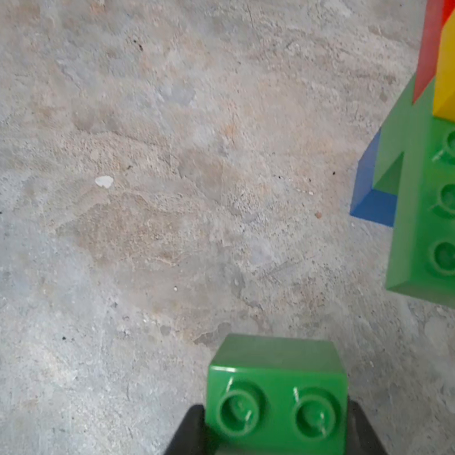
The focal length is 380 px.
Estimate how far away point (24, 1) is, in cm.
24.8
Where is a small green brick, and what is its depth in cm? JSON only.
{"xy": [278, 382], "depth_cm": 8.7}
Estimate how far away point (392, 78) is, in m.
0.241
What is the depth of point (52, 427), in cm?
17.5
